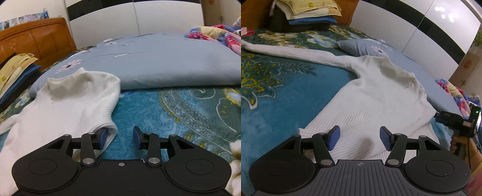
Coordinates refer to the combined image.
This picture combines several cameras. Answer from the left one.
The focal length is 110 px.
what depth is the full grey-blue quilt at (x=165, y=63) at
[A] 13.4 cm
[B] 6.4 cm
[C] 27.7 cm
C
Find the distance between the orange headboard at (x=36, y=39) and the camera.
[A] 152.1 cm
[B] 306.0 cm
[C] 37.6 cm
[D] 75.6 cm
D
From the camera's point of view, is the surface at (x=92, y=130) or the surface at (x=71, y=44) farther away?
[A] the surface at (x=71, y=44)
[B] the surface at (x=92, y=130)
A
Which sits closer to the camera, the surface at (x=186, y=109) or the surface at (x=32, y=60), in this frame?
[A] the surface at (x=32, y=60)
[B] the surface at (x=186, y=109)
B
